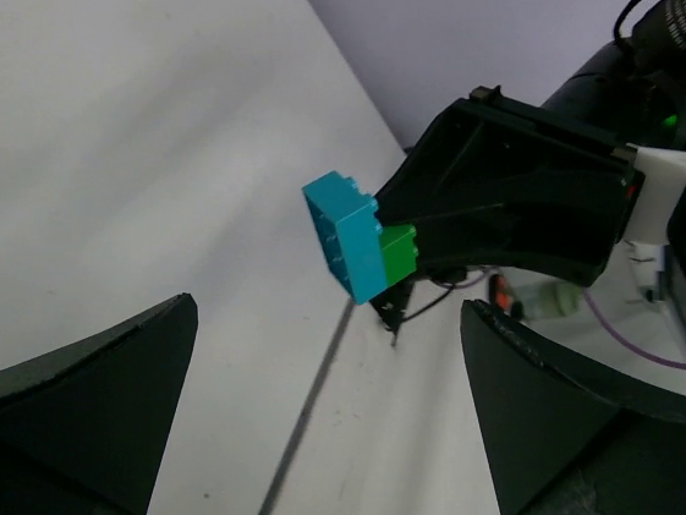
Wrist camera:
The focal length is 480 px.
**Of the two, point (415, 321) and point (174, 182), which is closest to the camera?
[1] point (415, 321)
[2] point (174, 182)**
[2]

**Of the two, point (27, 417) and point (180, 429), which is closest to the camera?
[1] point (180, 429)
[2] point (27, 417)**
[2]

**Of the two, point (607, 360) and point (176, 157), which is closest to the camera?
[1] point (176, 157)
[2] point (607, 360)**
[1]

